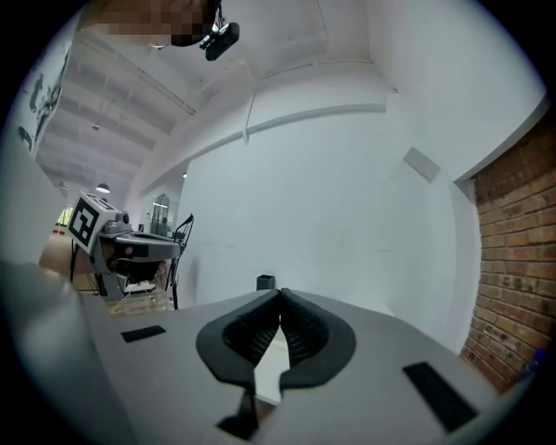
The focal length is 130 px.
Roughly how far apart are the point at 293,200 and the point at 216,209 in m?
0.75

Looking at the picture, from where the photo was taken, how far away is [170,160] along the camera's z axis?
75.38 inches

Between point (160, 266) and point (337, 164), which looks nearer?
point (160, 266)

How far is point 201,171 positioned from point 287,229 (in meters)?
1.33

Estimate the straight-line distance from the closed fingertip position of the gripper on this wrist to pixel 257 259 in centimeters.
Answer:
85.4

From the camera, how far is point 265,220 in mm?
945

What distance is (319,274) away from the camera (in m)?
0.74

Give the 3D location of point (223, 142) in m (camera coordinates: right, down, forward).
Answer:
(-0.650, -0.899, 1.331)

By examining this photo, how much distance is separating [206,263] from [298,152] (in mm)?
1270

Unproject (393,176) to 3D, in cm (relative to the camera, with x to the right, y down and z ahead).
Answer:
(72.1, -27.5, 65.7)

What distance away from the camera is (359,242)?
0.69m

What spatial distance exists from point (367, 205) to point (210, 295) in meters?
1.45

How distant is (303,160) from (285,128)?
0.43 meters

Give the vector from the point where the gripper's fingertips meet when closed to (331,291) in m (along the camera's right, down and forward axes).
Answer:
(0.314, 0.370, 0.584)

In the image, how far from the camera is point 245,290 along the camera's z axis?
907 mm

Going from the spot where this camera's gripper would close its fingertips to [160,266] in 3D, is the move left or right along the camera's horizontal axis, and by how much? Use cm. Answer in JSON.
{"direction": "left", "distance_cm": 18.7}

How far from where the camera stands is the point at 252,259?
93.1 centimetres

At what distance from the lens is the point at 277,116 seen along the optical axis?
1041 mm

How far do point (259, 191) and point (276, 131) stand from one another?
23.86 inches

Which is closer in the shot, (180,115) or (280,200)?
(280,200)

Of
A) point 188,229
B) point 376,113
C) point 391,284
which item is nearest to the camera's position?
point 391,284

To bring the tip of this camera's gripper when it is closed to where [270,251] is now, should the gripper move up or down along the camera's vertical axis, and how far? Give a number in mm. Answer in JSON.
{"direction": "down", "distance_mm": 164}

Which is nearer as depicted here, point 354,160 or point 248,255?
point 354,160

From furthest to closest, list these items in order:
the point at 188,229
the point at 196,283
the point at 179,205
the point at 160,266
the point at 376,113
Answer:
the point at 179,205
the point at 188,229
the point at 196,283
the point at 376,113
the point at 160,266

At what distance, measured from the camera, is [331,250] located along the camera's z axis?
2.420 feet

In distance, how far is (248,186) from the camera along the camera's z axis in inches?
41.93

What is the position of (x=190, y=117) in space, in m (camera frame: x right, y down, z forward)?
(-1.902, -2.195, 2.057)
